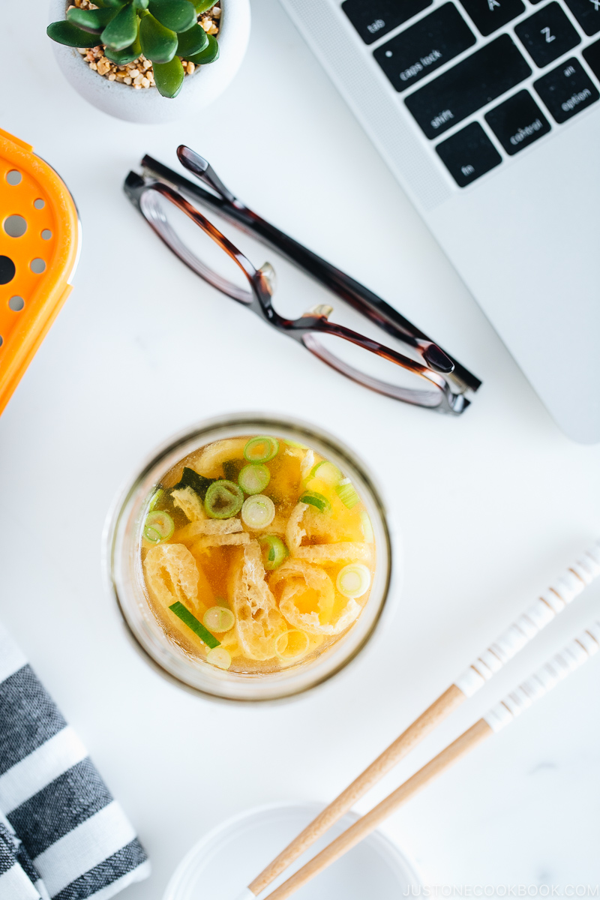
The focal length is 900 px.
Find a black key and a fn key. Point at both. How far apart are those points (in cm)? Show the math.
Black key: pixel (468, 85), depth ≈ 29.0 cm
Fn key: pixel (469, 154), depth ≈ 29.4 cm
Gap across the image ≈ 2.1 cm
Depth gap = 29.4 - 29.0 = 0.4 cm
Distance = √(gap across the image² + depth gap²) = √(2.1² + 0.4²) = 2.1 cm
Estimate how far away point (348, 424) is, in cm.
32.2
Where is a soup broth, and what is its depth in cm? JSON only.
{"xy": [256, 553], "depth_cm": 27.2}
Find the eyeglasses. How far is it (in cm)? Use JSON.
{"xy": [258, 289], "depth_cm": 30.8}
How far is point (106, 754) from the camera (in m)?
0.325
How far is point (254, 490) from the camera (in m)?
0.276
